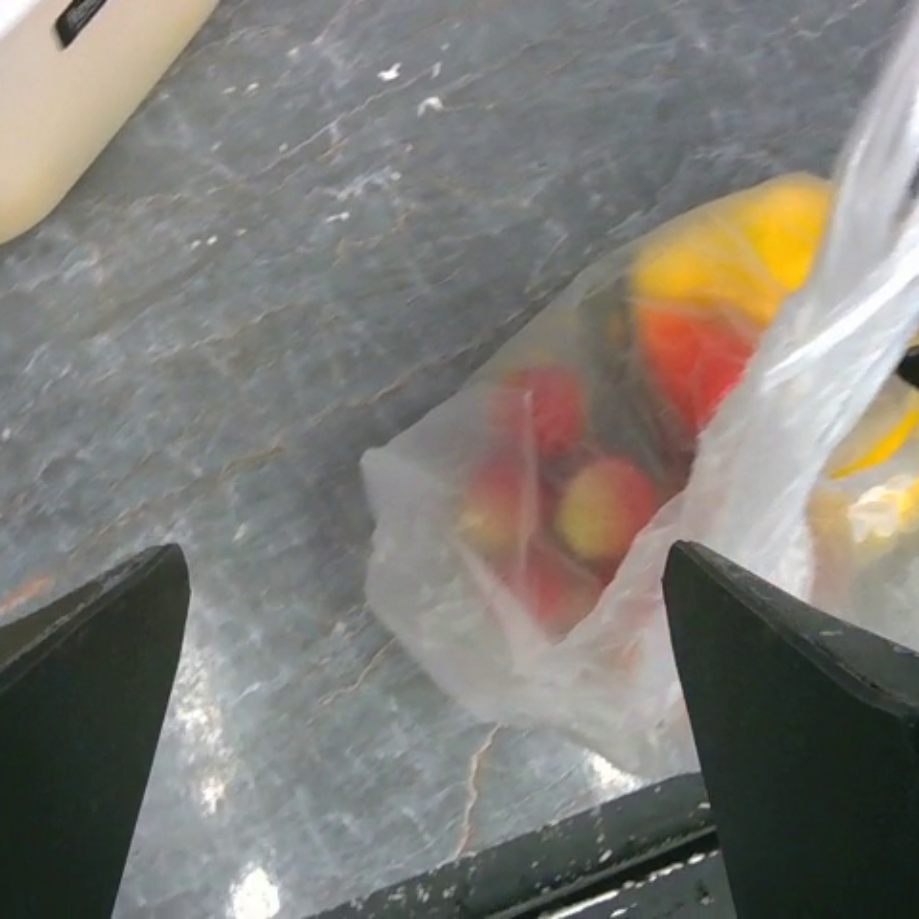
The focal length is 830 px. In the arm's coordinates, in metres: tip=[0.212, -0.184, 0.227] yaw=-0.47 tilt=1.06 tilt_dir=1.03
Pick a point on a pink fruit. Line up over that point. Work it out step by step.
Pink fruit: pixel (611, 496)
Where the gripper would land: (373, 588)
Error right in the picture ≈ 0.092 m
Error up in the picture ≈ 0.035 m
Picture right, in the arm's axes = (cos(yaw), sin(yaw)) = (cos(-0.47), sin(-0.47)) = (0.892, -0.453)
Picture up, in the arm's axes = (-sin(yaw), cos(yaw)) = (0.453, 0.892)
Move = error right × picture right + error up × picture up = 0.092 × (0.892, -0.453) + 0.035 × (0.453, 0.892) = (0.098, -0.010) m
Target = tip + move = (0.212, -0.184) + (0.098, -0.010) = (0.310, -0.194) m
Length of the move = √(0.098² + (-0.010)²) = 0.099 m
Already lined up (within 0.02 m)? 0.099 ≥ 0.02, so no
